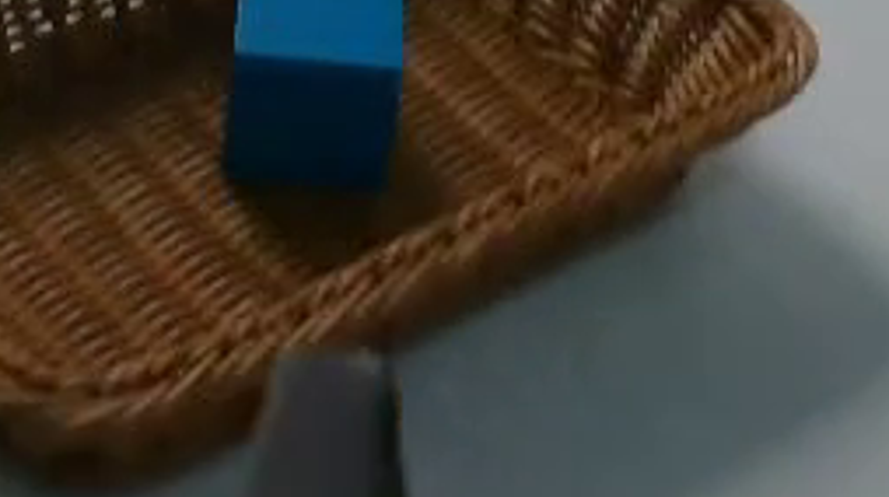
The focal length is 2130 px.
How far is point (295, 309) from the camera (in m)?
0.54
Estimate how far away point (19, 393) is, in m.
0.51
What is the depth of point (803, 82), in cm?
63.9
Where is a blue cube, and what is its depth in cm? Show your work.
Position in the image: (316, 82)
Opposite edges: (233, 68), (401, 82)
Span in the image = √((401 − 233)² + (82 − 68)²) = 169 px
Real span ≈ 5.0 cm
Depth = focal length × real span ÷ span in the image = 2130 × 5.0 ÷ 169 = 63.0 cm
